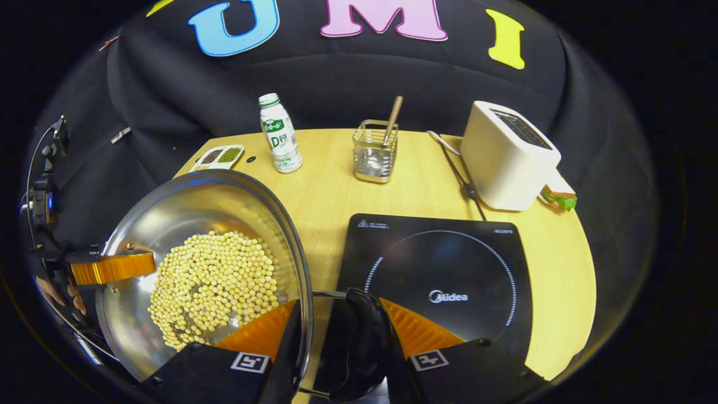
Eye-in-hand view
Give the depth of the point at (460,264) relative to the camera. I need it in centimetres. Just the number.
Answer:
24.8
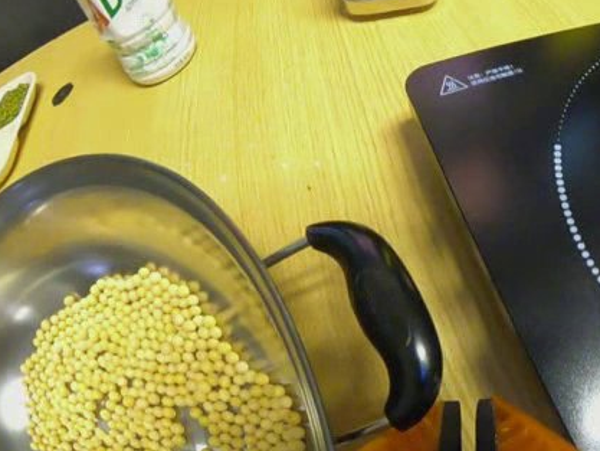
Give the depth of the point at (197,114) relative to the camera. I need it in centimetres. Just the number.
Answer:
32.6
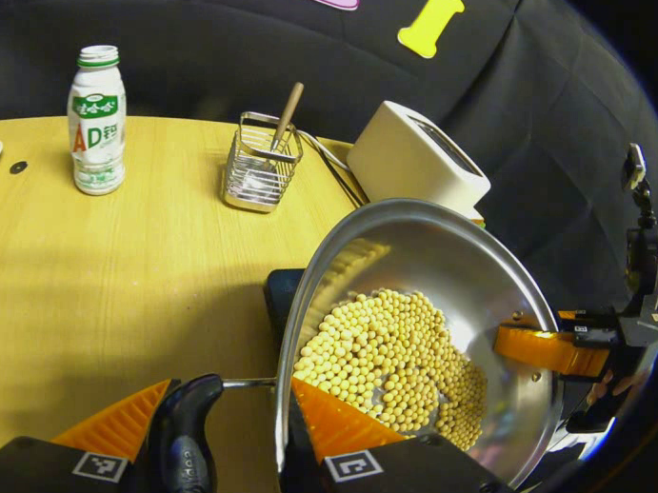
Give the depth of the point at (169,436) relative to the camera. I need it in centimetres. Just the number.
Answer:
7.4
